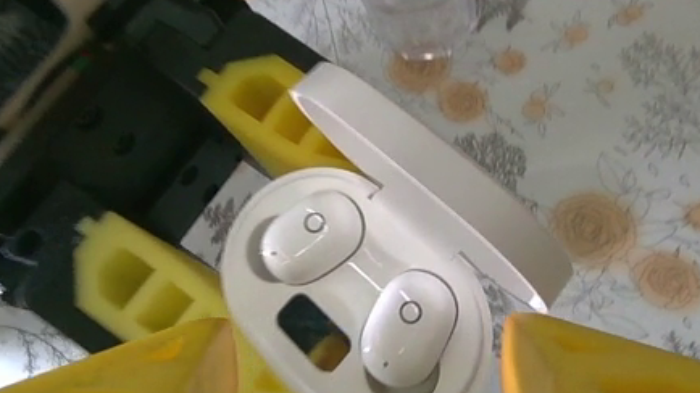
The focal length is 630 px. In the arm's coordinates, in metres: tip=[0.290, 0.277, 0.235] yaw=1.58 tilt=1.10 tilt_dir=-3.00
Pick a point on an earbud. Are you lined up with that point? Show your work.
Earbud: pixel (318, 232)
Spot straight below the gripper: (403, 385)
Error right in the image ≈ -0.014 m
Error up in the image ≈ 0.027 m
Image right, in the arm's axes = (cos(yaw), sin(yaw)) = (cos(1.58), sin(1.58)) = (-0.009, 1.000)
Image up, in the arm's axes = (-sin(yaw), cos(yaw)) = (-1.000, -0.009)
Move = error right × image right + error up × image up = -0.014 × (-0.009, 1.000) + 0.027 × (-1.000, -0.009) = (-0.027, -0.014) m
Goal = tip + move = (0.290, 0.277) + (-0.027, -0.014) = (0.263, 0.263) m
Distance to move = √((-0.027)² + (-0.014)²) = 0.030 m
Lined up (within 0.02 m)? 0.030 ≥ 0.02, so no
